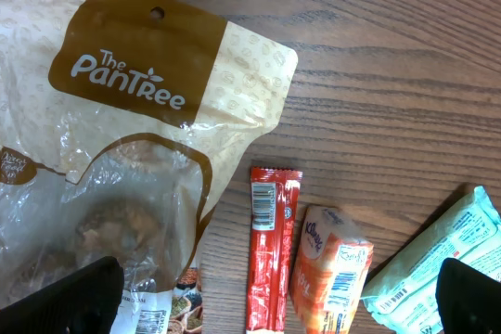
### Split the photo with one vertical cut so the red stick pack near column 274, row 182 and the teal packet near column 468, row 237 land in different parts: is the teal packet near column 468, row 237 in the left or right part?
right

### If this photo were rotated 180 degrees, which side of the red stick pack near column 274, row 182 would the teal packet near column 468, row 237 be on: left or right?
left

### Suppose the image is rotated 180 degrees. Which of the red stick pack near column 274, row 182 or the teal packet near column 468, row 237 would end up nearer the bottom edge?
the red stick pack

